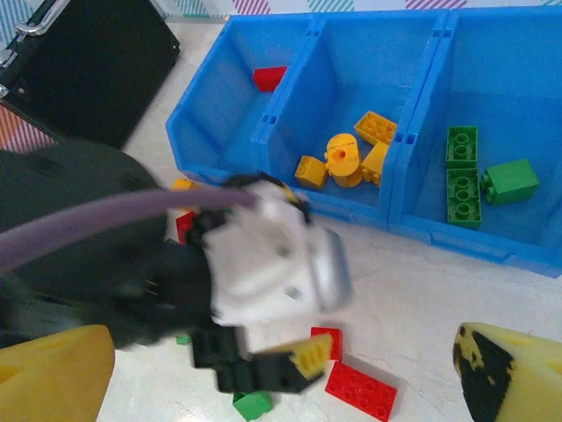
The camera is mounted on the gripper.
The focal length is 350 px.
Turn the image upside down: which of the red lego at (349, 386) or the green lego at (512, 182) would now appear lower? the green lego
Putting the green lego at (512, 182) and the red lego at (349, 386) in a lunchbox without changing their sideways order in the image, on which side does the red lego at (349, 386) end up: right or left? left
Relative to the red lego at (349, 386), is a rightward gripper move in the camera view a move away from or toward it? toward
